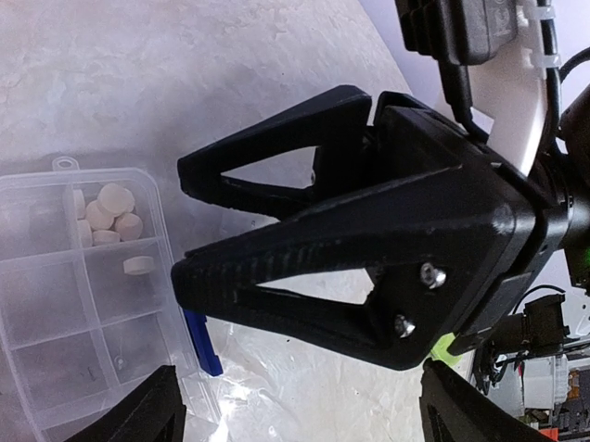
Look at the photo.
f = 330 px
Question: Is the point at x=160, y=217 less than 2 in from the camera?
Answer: No

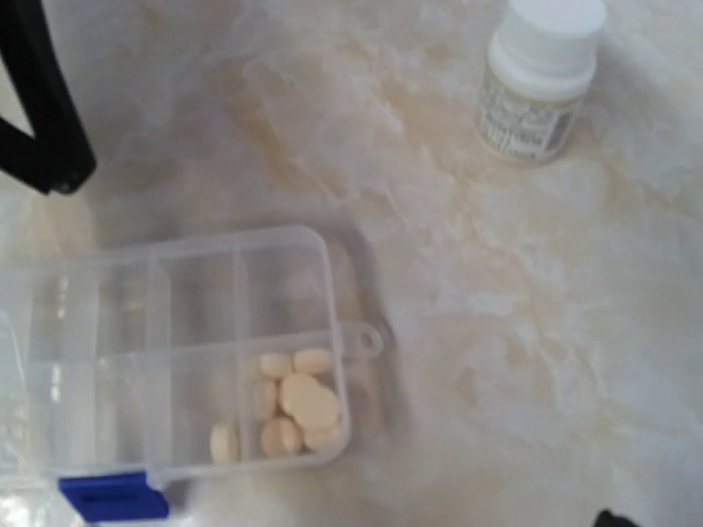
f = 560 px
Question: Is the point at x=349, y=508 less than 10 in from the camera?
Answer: Yes

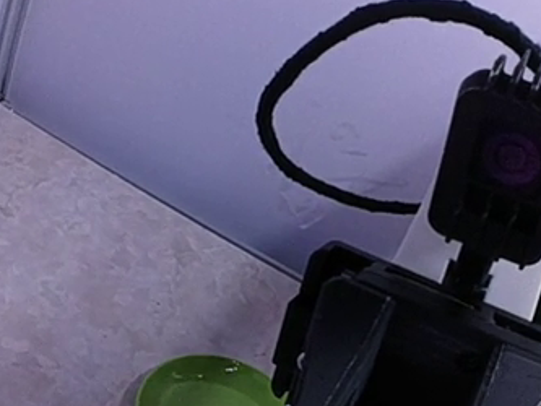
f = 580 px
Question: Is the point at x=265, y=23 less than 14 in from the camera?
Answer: No

